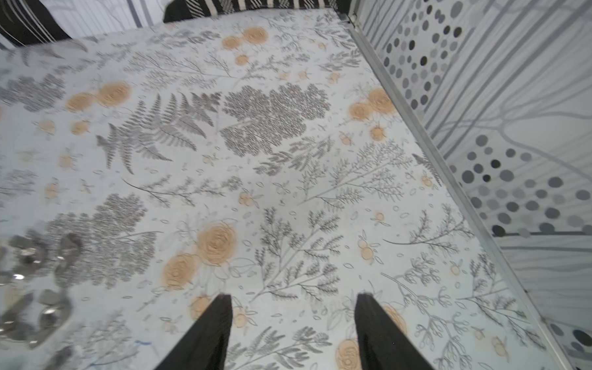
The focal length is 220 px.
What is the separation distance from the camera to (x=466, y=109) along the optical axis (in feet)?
0.954

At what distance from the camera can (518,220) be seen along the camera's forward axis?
0.881ft

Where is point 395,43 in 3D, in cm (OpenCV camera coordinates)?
(16.7, -22.2, 37.1)

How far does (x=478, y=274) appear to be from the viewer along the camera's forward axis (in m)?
0.234

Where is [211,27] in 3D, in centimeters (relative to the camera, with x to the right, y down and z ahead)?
(-13.3, -23.1, 34.2)

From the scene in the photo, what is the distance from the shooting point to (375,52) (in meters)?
0.418

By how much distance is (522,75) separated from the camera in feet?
0.757

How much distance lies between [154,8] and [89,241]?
32.7cm

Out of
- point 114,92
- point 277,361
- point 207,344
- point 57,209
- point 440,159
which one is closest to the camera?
point 207,344

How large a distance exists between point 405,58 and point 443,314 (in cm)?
34.1

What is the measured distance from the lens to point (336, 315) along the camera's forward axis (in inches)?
8.27

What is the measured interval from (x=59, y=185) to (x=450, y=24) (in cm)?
49.3

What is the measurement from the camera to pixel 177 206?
236mm

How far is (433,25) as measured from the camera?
0.992 feet

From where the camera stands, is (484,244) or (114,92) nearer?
(484,244)

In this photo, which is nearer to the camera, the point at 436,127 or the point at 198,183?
the point at 198,183

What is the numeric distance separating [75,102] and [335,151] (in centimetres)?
33.5

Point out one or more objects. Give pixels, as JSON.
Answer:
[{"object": "wing nuts", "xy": [24, 273]}]
